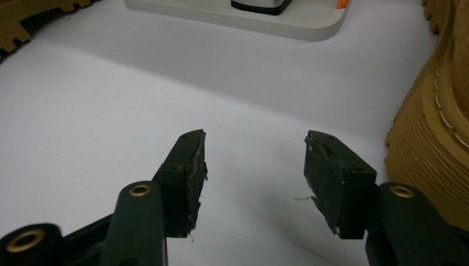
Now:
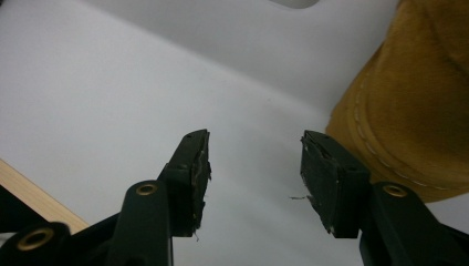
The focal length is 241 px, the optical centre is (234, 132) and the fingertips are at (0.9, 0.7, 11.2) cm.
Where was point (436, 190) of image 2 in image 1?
out of view
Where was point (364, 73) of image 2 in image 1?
[435, 63]
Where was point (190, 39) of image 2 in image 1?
[199, 76]
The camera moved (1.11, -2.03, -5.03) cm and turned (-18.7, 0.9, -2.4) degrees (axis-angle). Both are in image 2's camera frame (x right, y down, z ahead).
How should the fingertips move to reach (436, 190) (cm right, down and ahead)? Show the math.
Same point in image 1: out of view, so can't triangulate
Depth by eye ≈ 12.4 cm
Right of the camera = (x - centre x) * depth / focal length = (436 - 234) * 12.4 / 241 = 10.4 cm
Down from the camera = (y - centre y) * depth / focal length = (190 - 132) * 12.4 / 241 = 3.0 cm
Offset = (right, down, depth) - fingertips = (10.4, 3.0, 12.4) - (0.9, 0.7, 11.2) = (9.5, 2.3, 1.2) cm
Would closing now pinch that exact spot? no
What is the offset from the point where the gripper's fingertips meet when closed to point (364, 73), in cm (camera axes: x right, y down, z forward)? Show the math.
Same point in image 1: (435, 63)
Lens distortion: small
With the camera's turn undone = (435, 63) rotated by (18.7, -0.9, 2.4) degrees = (465, -22)
Shift in x = 465 - 364 = 101 px
Pixels from centre = 465 - 234 = 231 px
Depth = (focal length * move right - pixels from centre * move ahead) / shift = (241 * 1.11 - 231 * (-5.03)) / 101 = (267.51 - (-1161.93)) / 101 = 1429.44 / 101 = 14.2 cm
Right of the camera = (x - centre x) * depth / focal length = (364 - 234) * 14.2 / 241 = 7.7 cm
Down from the camera = (y - centre y) * depth / focal length = (73 - 132) * 14.2 / 241 = -3.5 cm
Offset = (right, down, depth) - fingertips = (7.7, -3.5, 14.2) - (0.9, 0.7, 11.2) = (6.8, -4.2, 3.0) cm
Would closing now pinch that exact spot? no
